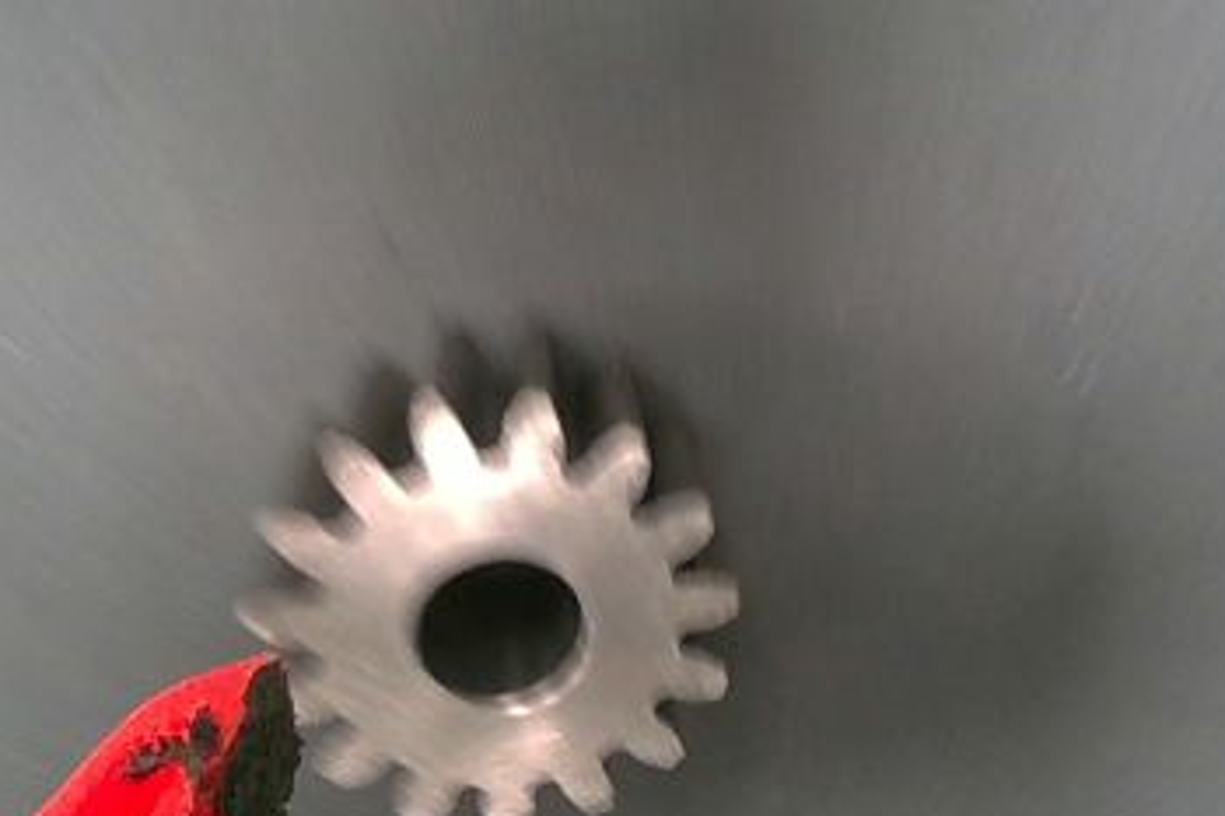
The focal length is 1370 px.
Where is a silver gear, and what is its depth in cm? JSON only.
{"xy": [467, 506], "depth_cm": 11.6}
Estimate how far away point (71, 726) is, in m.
0.147
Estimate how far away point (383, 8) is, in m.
0.126
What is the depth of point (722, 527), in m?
0.149
